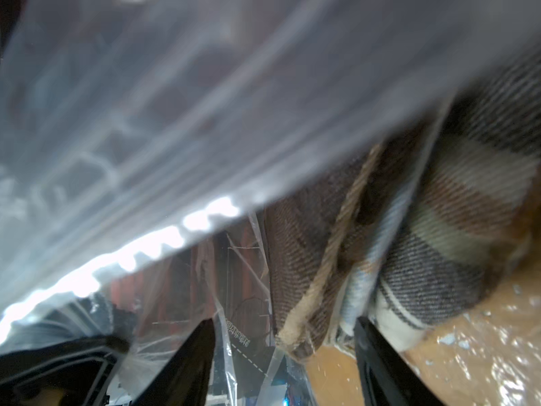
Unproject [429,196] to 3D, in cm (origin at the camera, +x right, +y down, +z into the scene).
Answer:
(7.0, -0.3, 9.9)

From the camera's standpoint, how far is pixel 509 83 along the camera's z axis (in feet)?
0.230

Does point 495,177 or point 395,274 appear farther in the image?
point 395,274

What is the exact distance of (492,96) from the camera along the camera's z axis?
7.4cm

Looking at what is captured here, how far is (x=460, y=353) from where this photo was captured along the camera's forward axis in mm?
126

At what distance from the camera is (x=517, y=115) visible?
0.229 feet

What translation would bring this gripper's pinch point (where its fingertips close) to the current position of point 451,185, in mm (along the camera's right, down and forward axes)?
(70, -57, -6)

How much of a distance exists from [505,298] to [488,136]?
0.077m

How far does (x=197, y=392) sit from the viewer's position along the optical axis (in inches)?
3.35

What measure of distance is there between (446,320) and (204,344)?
0.114 m

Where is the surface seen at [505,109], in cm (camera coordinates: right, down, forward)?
(7.7, -2.8, 7.2)

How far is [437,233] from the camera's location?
98 mm

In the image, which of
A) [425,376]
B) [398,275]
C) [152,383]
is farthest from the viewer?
[425,376]

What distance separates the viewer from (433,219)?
0.099 m

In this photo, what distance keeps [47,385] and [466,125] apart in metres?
0.256

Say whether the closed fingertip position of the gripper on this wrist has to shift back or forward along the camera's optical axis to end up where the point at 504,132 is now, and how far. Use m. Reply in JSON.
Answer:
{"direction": "back", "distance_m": 0.022}

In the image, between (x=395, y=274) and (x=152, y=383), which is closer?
(x=152, y=383)

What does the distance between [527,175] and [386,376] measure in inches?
2.92

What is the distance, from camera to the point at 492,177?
0.255ft

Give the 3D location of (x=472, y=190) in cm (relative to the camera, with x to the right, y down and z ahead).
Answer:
(7.6, -0.4, 8.4)

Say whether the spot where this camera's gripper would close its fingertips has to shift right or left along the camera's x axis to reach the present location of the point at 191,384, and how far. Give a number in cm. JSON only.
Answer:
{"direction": "left", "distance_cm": 3.0}

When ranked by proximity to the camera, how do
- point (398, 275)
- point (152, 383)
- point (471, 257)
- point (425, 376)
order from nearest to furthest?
point (152, 383) < point (471, 257) < point (398, 275) < point (425, 376)

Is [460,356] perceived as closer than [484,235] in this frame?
No

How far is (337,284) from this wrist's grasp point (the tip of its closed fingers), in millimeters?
55

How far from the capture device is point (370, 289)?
0.440 ft
